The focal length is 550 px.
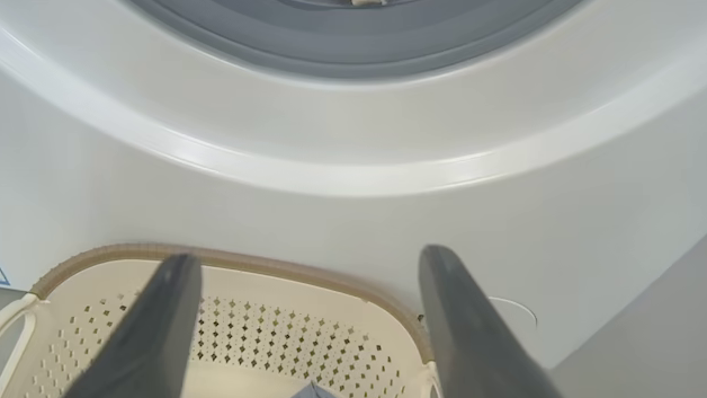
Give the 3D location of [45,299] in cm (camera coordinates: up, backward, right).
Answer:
(-6.9, -36.8, -21.1)

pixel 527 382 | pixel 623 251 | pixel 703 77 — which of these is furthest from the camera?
pixel 623 251

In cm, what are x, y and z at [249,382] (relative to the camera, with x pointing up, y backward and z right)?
(-16.2, -49.3, -9.3)

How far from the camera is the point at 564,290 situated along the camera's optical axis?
43.4 centimetres

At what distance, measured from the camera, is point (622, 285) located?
42.5cm

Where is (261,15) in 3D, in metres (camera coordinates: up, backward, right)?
(0.100, -0.292, -0.050)

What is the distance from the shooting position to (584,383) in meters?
0.563

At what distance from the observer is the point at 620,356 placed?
0.593 metres

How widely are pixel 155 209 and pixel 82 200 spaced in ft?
0.169

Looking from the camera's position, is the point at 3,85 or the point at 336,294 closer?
the point at 3,85

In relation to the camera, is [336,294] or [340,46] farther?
[336,294]

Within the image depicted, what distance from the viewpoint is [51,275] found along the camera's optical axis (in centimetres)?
36.7

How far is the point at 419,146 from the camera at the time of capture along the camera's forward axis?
34.1 centimetres

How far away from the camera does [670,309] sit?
2.125 feet

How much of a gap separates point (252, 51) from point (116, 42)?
0.253 ft

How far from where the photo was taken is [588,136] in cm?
31.4

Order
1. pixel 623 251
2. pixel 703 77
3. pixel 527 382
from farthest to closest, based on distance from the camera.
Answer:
pixel 623 251 → pixel 703 77 → pixel 527 382

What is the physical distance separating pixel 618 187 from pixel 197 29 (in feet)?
0.867

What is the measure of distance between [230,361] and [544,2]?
387mm

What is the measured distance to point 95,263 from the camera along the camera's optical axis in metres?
0.388

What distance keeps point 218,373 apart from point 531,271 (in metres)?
0.281

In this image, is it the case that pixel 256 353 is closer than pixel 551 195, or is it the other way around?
pixel 551 195

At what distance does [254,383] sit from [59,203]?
23.0 centimetres
